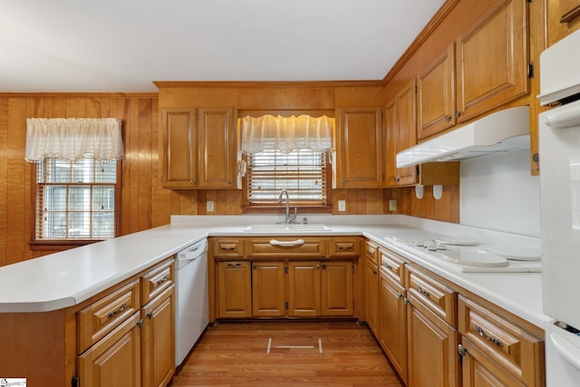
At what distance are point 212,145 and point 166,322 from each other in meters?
1.73

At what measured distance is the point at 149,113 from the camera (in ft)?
11.1

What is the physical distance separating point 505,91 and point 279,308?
7.56 ft

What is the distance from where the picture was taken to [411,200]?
2.94m

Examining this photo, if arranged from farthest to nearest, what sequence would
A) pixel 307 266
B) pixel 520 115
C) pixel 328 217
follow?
pixel 328 217
pixel 307 266
pixel 520 115

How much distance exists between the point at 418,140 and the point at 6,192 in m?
4.29

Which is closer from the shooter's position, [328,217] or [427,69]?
[427,69]

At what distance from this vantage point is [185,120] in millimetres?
2977

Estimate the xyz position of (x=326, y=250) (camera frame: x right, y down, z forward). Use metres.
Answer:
(0.33, 0.51, 2.65)

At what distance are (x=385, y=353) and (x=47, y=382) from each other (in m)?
1.98

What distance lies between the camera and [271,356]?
2.21m

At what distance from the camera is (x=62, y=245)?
332 cm

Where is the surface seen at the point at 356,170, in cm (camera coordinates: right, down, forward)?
(67, -23, 297)

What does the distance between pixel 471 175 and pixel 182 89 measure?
269 cm

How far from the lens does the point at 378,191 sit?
3.24 metres

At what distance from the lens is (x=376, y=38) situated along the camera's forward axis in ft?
7.34

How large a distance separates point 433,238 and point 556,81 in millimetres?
1605

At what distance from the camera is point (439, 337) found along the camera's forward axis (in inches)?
51.6

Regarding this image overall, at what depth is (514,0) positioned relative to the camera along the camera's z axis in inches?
48.9

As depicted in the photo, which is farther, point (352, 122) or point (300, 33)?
point (352, 122)

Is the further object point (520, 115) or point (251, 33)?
point (251, 33)

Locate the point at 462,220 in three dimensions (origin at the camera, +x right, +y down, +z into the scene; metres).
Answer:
(1.24, 0.20, 2.13)

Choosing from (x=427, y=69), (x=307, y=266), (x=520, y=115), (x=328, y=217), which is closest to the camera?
(x=520, y=115)
